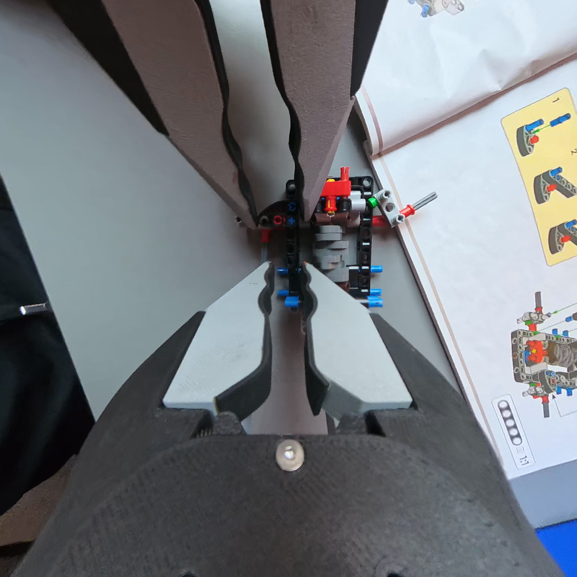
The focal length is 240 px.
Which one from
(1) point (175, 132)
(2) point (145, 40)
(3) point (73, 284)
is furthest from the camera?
(3) point (73, 284)

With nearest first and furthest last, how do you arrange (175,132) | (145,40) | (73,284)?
(145,40) → (175,132) → (73,284)

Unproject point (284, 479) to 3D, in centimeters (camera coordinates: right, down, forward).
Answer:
(-0.1, 3.7, 4.6)

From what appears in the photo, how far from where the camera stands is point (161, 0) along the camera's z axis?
0.065 meters

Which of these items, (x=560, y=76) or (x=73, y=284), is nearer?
(x=560, y=76)

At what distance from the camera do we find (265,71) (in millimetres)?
157

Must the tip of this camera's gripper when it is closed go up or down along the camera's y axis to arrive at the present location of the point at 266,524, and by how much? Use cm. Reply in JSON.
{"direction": "down", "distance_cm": 5.4}

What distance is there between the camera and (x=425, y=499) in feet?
0.144

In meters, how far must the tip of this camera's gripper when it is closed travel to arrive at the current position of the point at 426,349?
0.122

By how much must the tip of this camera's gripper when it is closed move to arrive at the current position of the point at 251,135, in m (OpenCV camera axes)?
(-0.025, -0.089, 0.011)

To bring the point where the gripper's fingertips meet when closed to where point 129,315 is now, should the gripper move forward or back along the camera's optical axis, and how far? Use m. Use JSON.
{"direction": "forward", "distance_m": 0.036}

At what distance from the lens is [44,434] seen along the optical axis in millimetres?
220

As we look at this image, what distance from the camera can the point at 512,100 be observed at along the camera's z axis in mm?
147

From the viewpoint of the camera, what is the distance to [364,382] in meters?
0.069

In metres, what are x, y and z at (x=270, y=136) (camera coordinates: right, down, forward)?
(-0.012, -0.102, 0.163)

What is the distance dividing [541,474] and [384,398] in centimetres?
23.9

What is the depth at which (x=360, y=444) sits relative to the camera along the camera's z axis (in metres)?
0.052

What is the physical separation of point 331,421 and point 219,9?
0.291 meters

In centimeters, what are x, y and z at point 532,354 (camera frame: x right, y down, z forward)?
(17.3, 4.7, 17.1)

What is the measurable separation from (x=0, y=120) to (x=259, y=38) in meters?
0.191

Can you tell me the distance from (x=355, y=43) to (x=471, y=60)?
0.376ft

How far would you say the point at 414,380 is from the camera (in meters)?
0.070

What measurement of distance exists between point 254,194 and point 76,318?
172 millimetres

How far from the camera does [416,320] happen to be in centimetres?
17.7

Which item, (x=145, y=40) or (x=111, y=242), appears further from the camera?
(x=111, y=242)

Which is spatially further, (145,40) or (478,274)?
(478,274)

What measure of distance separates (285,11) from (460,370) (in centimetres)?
21.5
